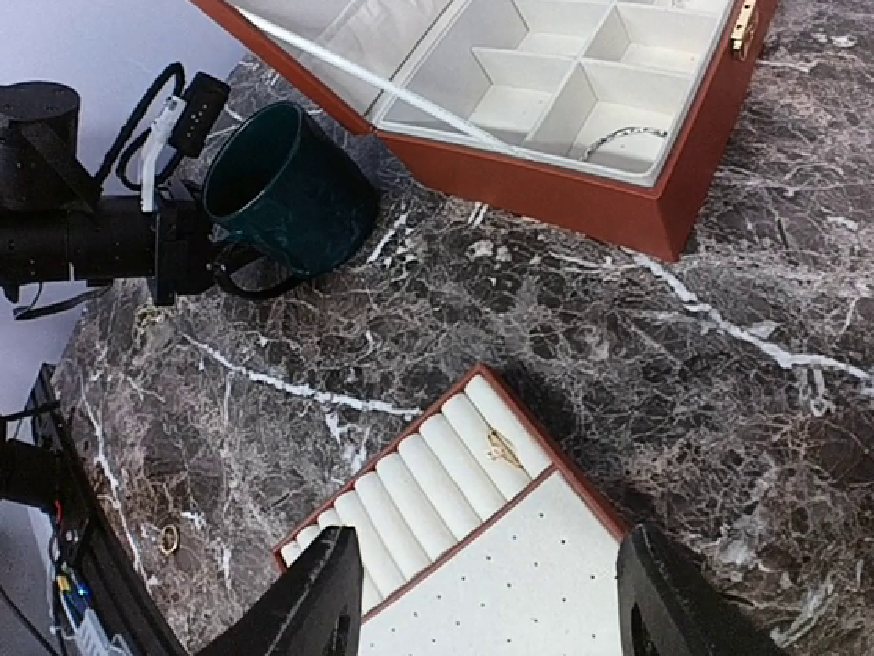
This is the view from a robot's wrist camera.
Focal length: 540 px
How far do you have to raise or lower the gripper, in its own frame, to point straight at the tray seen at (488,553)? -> down: 0.100 m
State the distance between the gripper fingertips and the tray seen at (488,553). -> approx. 0.123 m
